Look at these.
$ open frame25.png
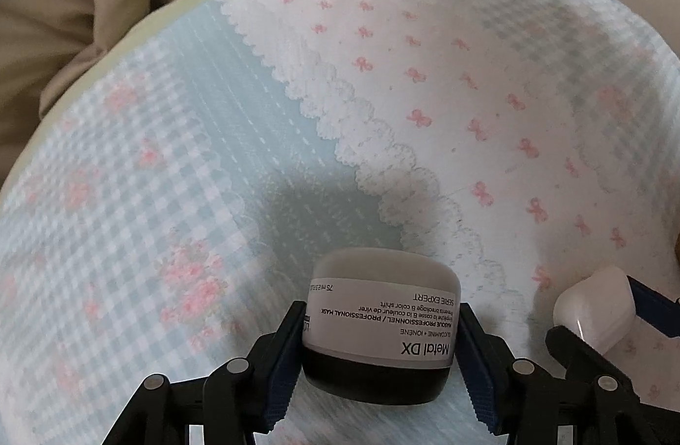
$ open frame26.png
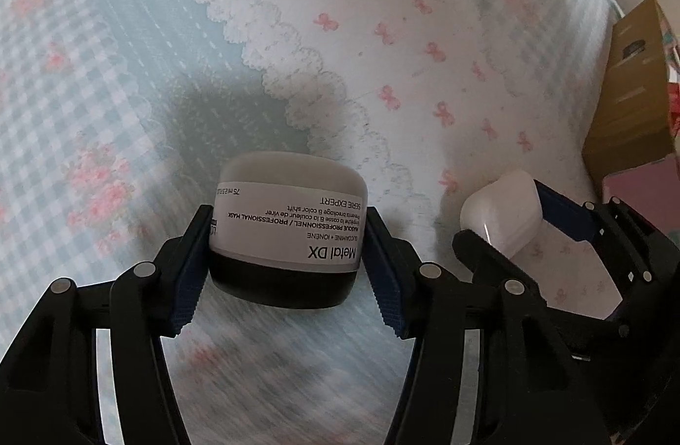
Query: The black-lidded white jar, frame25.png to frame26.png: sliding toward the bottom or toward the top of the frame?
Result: Toward the top
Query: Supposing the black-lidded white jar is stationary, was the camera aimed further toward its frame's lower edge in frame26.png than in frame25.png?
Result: Yes
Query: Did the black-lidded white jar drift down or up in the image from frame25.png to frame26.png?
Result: Up
